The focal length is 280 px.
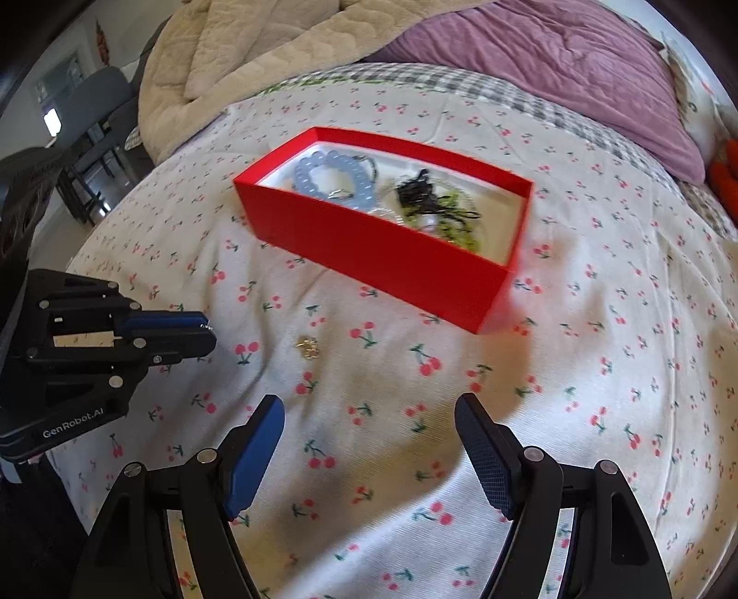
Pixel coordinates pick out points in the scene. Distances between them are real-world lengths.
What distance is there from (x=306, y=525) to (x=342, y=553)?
0.027 meters

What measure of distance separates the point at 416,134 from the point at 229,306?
27.3 centimetres

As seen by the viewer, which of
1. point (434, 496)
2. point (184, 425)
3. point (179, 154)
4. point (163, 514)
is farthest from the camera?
point (179, 154)

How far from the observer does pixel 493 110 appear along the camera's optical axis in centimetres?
24.6

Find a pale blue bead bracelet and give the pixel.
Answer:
[332, 180]

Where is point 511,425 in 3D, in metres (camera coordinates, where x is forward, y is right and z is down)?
(0.113, 0.065, 0.046)

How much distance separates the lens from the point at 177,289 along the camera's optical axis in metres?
0.182

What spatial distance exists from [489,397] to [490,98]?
378 mm

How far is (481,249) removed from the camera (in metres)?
0.140

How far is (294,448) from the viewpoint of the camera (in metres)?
0.132

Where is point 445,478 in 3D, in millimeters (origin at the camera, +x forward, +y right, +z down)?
(108, 33, 67)

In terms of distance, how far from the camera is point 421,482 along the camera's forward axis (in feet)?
0.367

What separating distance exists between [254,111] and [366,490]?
53.7 cm

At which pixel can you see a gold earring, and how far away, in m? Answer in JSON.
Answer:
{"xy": [307, 346], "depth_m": 0.157}

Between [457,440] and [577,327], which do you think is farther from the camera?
[577,327]

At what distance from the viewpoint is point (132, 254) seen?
21.7cm

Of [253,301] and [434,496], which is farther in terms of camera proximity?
[253,301]

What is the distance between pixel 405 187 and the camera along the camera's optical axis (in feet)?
0.506

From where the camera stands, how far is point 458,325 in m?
0.156
